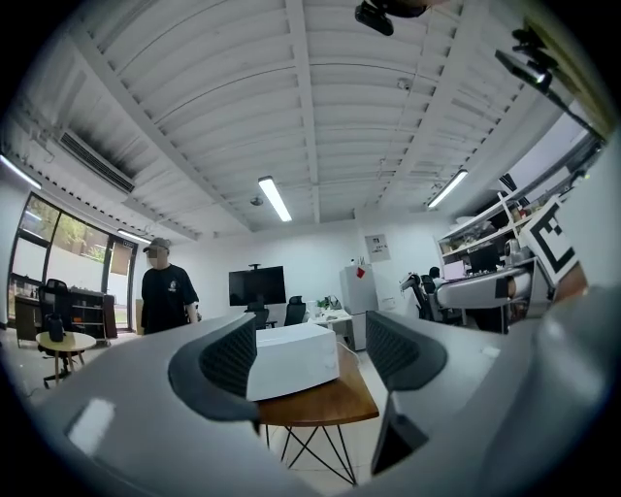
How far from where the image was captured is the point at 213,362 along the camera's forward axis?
0.149 ft

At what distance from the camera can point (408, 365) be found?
4.3 cm

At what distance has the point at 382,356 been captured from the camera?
0.206 feet

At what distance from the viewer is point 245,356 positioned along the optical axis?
0.214ft

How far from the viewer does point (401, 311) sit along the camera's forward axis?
9.097ft

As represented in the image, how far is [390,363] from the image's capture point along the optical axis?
55mm

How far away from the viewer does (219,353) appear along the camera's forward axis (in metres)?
0.049

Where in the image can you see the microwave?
(290, 359)
